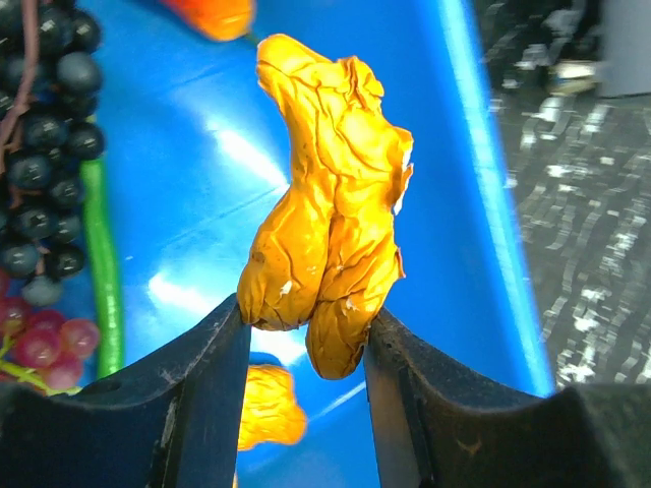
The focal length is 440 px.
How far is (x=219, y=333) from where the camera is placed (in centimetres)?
10.2

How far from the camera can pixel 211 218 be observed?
0.832ft

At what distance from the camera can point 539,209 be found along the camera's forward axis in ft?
1.165

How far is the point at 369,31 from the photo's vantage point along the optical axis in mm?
174

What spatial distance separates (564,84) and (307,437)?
309mm

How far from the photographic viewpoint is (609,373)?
439mm

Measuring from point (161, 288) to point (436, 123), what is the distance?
0.176m

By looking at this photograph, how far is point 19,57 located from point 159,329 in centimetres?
15.4

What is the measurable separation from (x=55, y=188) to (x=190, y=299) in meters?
0.097

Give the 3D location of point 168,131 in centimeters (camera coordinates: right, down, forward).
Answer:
(-8.5, -6.1, 23.5)

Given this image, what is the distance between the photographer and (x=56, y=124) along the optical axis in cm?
18.3

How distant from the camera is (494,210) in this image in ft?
0.566

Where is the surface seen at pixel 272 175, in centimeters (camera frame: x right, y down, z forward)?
(-3.2, -4.1, 26.2)

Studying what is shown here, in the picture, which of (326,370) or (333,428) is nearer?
(326,370)

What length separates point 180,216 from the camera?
9.71 inches

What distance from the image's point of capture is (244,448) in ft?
0.901

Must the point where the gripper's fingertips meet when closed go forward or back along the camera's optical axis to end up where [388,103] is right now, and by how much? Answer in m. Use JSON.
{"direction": "forward", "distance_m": 0.037}

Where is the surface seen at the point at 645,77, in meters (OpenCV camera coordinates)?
(0.173, -0.090, 0.241)

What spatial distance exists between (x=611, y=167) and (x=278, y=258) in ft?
1.222

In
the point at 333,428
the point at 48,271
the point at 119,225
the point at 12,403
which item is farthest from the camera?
the point at 333,428

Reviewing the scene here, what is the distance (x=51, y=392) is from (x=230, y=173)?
145mm

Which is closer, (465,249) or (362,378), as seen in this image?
(465,249)

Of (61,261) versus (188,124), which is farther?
(188,124)

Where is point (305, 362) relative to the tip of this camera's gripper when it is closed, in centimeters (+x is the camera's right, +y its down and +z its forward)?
(-0.7, 6.1, 15.0)

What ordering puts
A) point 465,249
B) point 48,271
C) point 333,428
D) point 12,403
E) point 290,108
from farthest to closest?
1. point 333,428
2. point 48,271
3. point 465,249
4. point 290,108
5. point 12,403

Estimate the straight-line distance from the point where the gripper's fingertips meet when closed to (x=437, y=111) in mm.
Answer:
86

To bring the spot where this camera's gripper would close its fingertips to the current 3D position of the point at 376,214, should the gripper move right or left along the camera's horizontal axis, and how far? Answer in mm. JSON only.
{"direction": "right", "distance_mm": 20}
